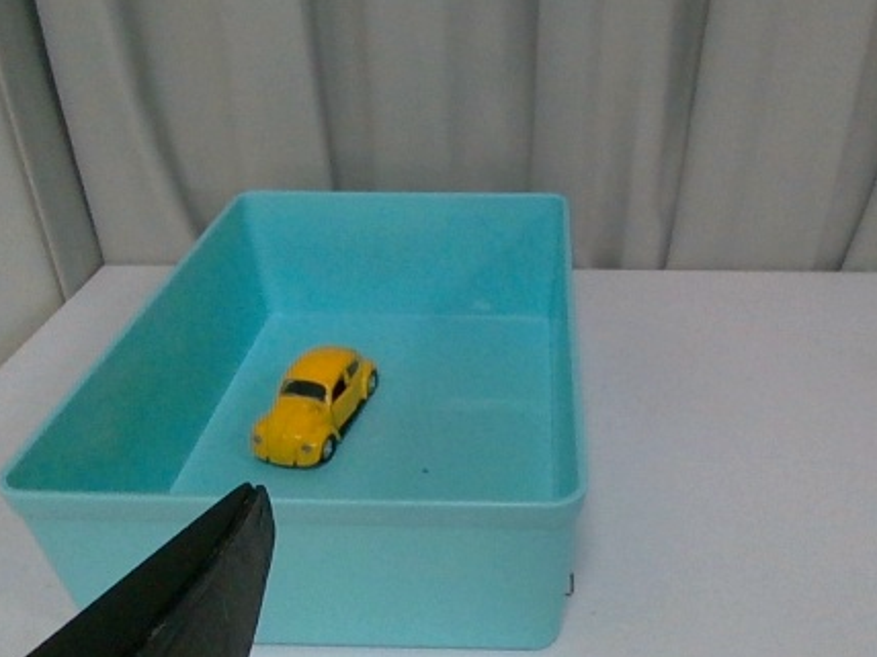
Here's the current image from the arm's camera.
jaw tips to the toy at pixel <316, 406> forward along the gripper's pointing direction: 307 mm
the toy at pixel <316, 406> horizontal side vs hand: left
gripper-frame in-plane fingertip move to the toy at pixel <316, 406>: 123 mm left, 210 mm down
